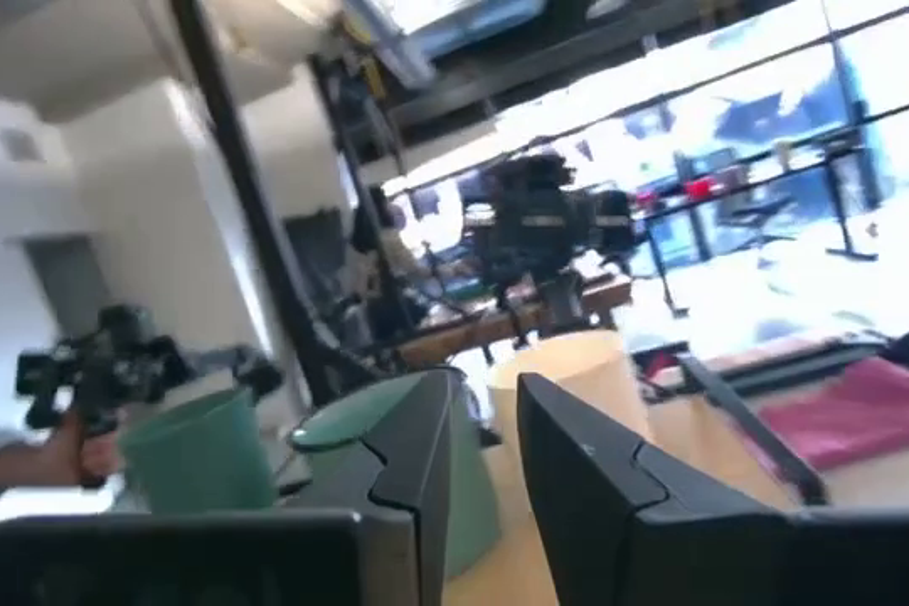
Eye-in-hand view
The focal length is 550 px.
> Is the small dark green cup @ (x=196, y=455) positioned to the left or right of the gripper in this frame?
left
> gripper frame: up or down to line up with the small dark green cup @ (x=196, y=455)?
down
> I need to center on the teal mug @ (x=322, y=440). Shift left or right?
left
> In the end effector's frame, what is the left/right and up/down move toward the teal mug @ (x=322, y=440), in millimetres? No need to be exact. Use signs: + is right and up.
(-82, -127)
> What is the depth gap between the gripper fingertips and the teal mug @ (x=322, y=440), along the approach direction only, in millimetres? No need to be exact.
171
